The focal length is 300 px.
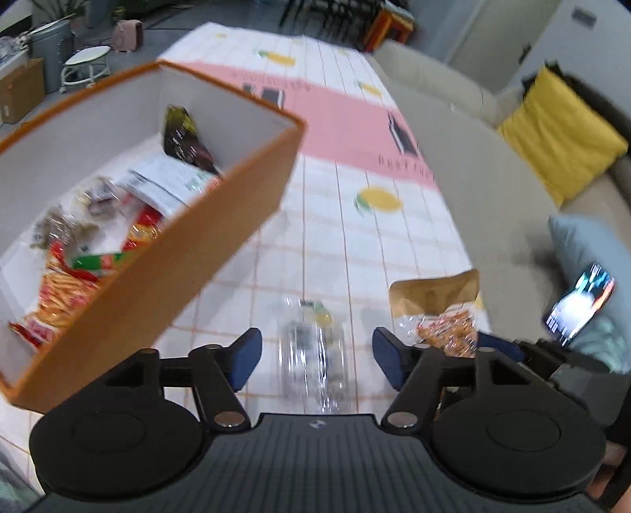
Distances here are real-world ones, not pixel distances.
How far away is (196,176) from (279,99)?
1.085 feet

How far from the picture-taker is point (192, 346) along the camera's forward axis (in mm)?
219

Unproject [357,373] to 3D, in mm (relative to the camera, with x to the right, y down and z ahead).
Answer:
(36, 99, 251)

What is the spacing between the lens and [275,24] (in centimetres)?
233.5

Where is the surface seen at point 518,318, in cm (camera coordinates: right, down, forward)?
(31.3, 8.4, 37.6)

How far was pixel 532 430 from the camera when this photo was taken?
1.78 inches

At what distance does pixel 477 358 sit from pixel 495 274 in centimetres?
40.8

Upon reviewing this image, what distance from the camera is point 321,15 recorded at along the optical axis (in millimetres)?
3026

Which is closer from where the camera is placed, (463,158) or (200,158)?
(200,158)

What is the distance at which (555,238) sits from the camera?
0.42m

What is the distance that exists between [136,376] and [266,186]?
19.6 centimetres

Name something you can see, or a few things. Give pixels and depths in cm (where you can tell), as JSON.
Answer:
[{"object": "pale blue cushion", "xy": [583, 252]}, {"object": "lit phone", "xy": [580, 304]}, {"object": "checked tablecloth", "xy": [354, 237], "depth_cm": 34.1}, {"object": "yellow cushion", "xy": [559, 138]}, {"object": "orange box", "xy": [178, 257], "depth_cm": 16.9}, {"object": "clear plastic snack packet", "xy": [312, 347]}]

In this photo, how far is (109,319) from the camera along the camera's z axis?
128 millimetres

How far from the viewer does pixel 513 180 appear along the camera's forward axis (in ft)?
2.13

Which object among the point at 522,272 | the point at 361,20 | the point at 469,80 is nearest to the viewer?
the point at 522,272

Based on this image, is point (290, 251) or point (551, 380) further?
point (290, 251)

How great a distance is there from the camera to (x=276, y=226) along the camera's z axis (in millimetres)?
313

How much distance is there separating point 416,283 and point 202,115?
280 millimetres
